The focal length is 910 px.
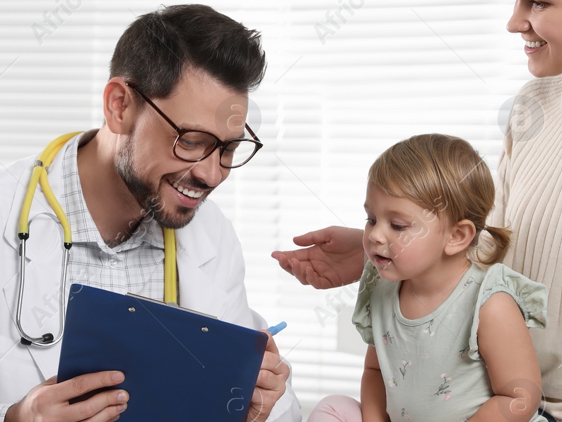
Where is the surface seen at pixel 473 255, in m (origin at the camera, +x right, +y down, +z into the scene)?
(0.30, 0.07, 1.41)

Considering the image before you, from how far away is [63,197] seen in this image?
1.41m

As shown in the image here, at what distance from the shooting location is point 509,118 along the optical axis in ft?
5.47

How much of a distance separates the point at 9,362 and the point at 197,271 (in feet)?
1.03

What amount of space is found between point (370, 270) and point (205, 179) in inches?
12.8

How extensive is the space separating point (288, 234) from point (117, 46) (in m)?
2.01

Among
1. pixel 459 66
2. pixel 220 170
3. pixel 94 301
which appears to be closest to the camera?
pixel 94 301

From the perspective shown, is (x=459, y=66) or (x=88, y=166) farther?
(x=459, y=66)

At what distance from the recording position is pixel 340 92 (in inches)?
130

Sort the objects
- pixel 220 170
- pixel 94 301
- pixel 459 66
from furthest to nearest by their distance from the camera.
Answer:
pixel 459 66
pixel 220 170
pixel 94 301

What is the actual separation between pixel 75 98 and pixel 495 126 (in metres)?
1.60

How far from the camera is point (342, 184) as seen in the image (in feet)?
10.8

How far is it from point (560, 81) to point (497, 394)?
629 mm

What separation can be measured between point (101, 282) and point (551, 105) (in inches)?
32.7

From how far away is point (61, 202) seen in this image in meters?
1.41

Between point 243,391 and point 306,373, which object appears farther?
point 306,373

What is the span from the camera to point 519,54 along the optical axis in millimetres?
3117

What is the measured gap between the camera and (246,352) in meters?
1.08

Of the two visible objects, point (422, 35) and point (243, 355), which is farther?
point (422, 35)

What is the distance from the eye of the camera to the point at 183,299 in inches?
56.2

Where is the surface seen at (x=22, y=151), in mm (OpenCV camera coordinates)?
(-990, -224, 3646)

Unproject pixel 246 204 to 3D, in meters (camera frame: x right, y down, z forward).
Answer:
(-0.13, -0.02, 3.43)

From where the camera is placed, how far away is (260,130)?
11.0 ft
